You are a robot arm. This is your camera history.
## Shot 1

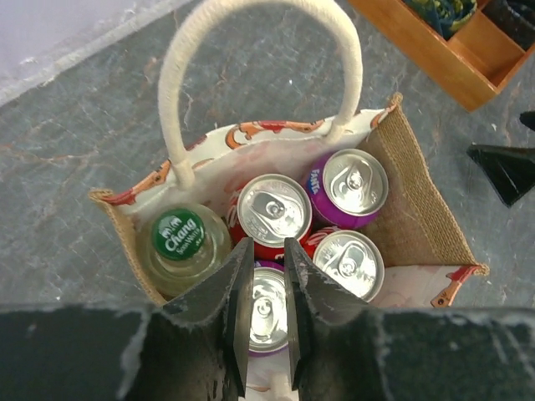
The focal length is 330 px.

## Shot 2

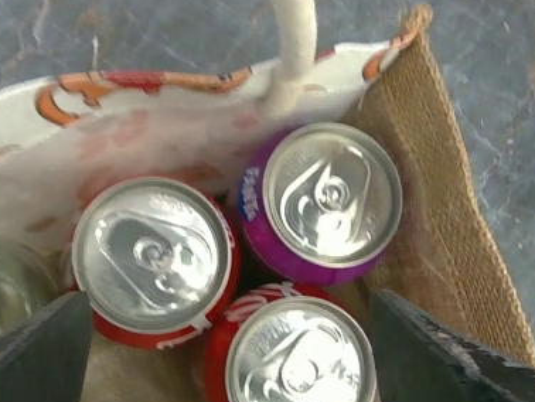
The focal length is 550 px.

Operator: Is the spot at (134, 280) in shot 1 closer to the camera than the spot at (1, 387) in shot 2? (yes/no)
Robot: no
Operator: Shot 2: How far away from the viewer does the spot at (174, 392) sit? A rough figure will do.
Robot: 28 cm
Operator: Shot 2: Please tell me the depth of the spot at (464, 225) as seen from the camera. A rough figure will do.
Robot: 19 cm
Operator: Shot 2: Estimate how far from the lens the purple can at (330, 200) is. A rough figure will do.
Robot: 21 cm
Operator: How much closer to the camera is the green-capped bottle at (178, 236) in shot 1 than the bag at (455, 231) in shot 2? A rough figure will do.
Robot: 3 cm
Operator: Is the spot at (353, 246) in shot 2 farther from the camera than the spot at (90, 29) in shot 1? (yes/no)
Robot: no
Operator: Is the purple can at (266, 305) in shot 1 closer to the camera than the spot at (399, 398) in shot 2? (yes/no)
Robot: no
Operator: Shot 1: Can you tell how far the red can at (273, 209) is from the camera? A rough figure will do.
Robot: 23 cm
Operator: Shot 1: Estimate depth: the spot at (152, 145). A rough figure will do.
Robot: 35 cm
